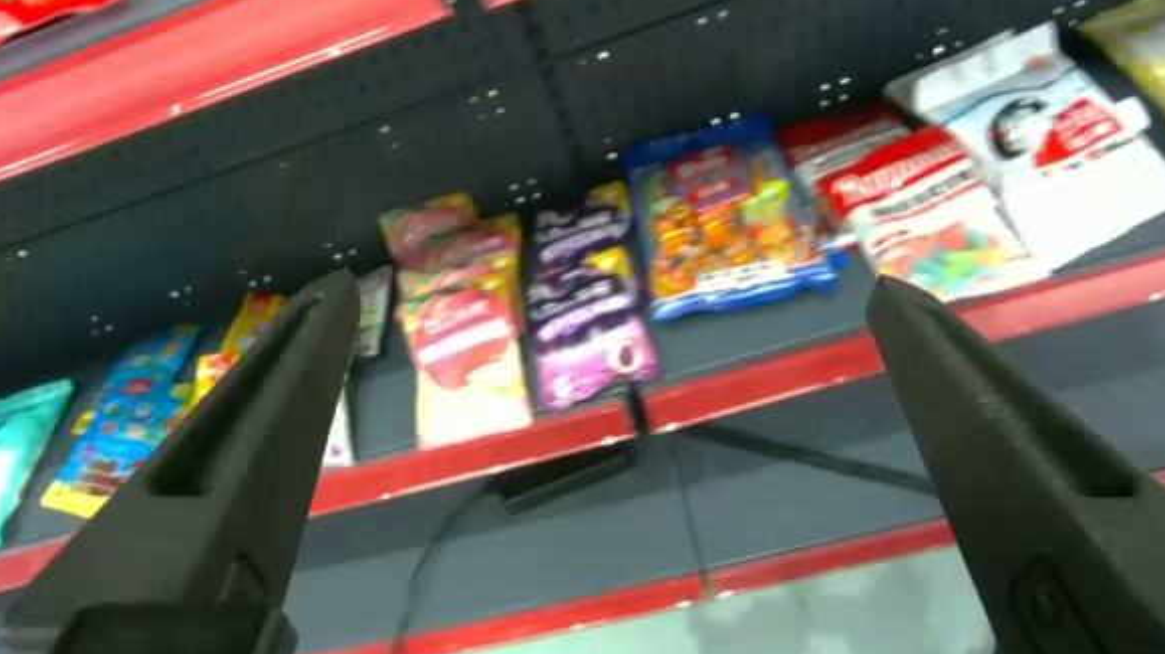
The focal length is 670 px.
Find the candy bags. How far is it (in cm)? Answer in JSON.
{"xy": [590, 310], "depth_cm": 62.4}
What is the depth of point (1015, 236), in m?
0.548
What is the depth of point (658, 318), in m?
0.594
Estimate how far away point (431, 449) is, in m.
0.610
